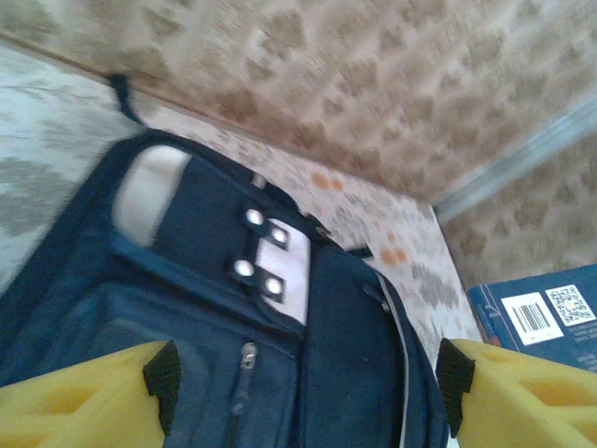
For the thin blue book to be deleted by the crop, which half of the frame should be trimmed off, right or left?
right

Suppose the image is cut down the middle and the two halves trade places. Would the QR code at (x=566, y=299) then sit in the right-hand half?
no

